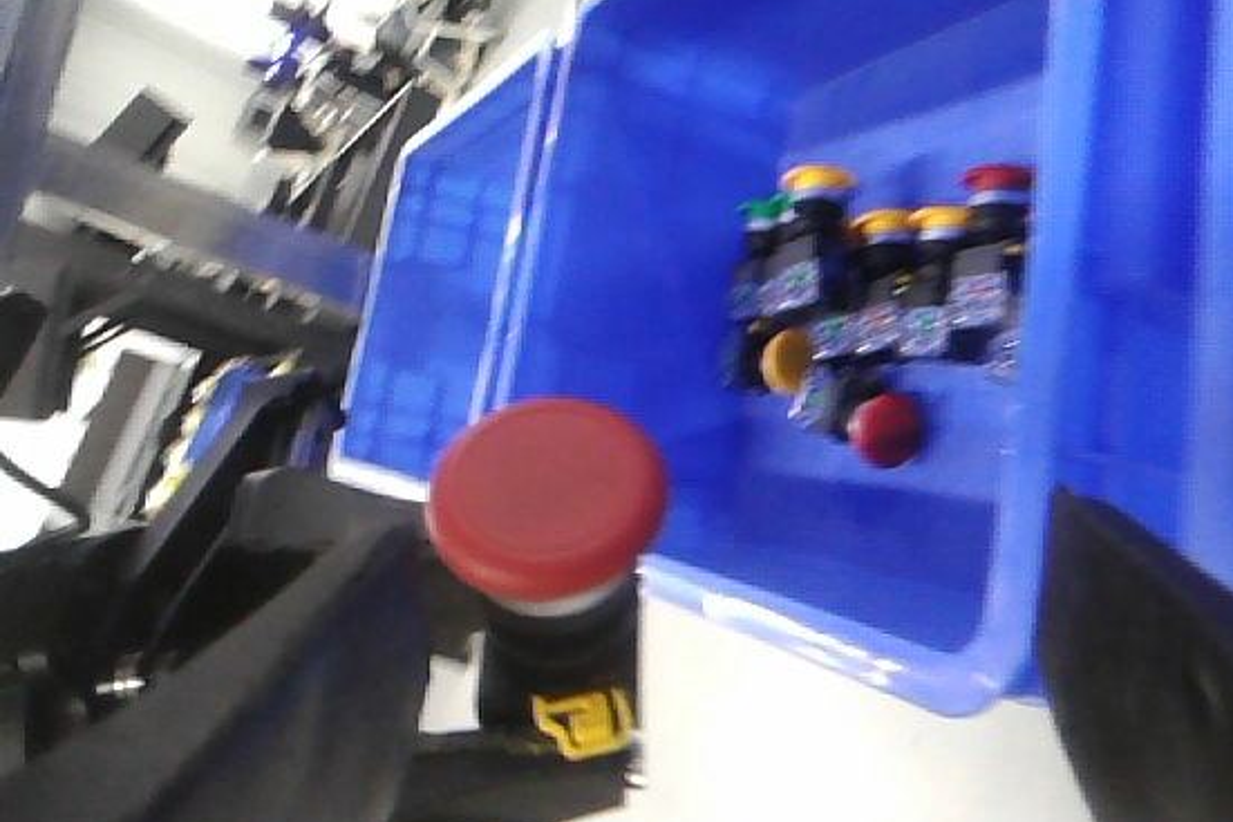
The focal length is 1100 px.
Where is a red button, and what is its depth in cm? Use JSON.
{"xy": [549, 493], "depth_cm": 17.0}
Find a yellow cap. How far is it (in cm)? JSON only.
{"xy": [788, 350], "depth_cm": 63.1}
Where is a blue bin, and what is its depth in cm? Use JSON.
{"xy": [419, 381], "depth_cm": 105.3}
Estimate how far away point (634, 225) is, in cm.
68.1
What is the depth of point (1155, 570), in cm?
9.5
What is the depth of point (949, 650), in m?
0.280
